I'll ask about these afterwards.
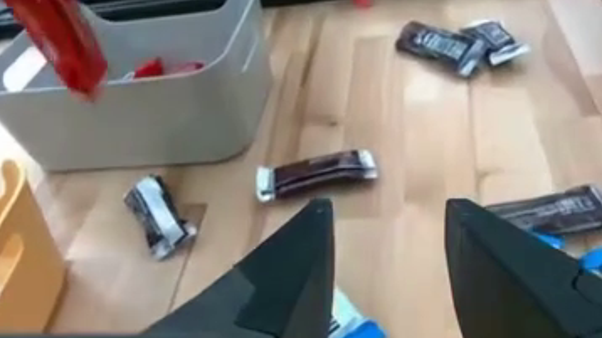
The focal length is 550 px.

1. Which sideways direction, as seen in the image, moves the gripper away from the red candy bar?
right
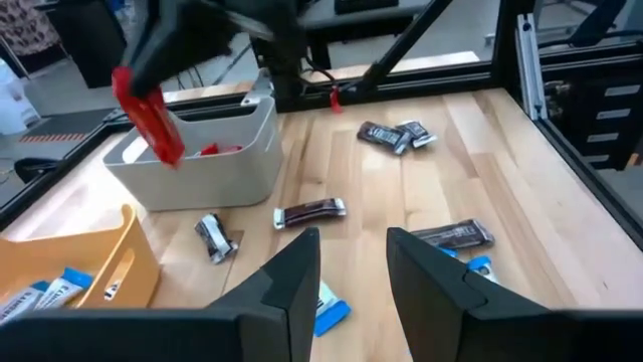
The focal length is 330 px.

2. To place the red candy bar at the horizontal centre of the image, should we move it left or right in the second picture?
right
